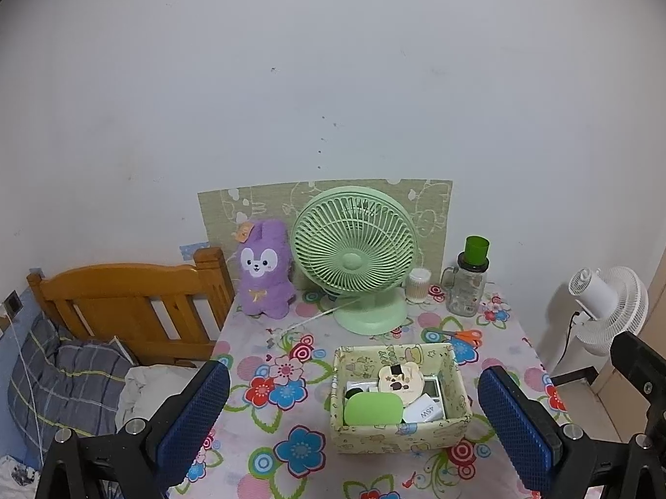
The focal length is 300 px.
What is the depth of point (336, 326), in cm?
66.2
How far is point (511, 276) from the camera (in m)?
0.794
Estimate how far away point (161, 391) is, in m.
0.553
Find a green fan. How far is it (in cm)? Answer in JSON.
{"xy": [352, 237], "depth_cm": 45.9}
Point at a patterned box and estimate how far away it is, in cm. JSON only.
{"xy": [354, 362], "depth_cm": 49.2}
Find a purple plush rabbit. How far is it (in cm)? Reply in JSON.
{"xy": [265, 289], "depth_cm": 64.9}
